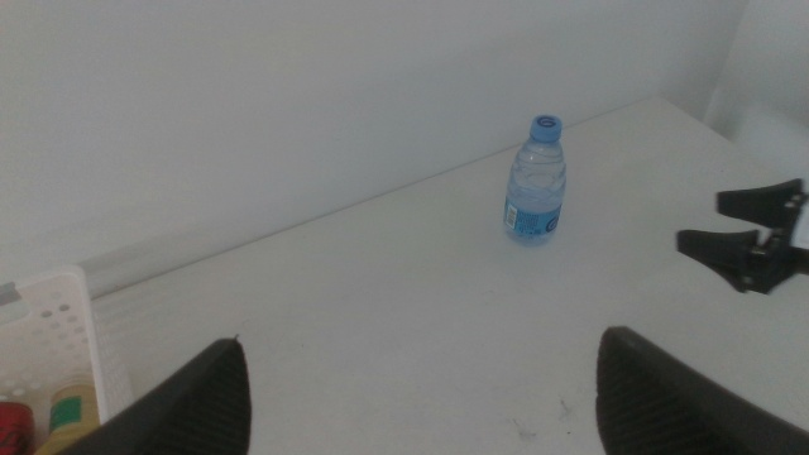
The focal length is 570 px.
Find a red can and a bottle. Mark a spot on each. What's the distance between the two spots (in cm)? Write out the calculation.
Red can: at (15, 412), depth ≈ 51.8 cm
Bottle: at (535, 194), depth ≈ 63.8 cm
Difference in the image plane ≈ 53.8 cm
Depth difference = 63.8 - 51.8 = 12.0 cm
Distance = sqrt(difference in the image plane^2 + depth difference^2) = sqrt(53.8^2 + 12.0^2) = 55.1 cm
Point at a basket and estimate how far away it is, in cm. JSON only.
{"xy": [54, 343], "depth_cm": 53.9}
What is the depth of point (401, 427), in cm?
54.1
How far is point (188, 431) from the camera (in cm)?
9.0
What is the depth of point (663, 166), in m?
0.791
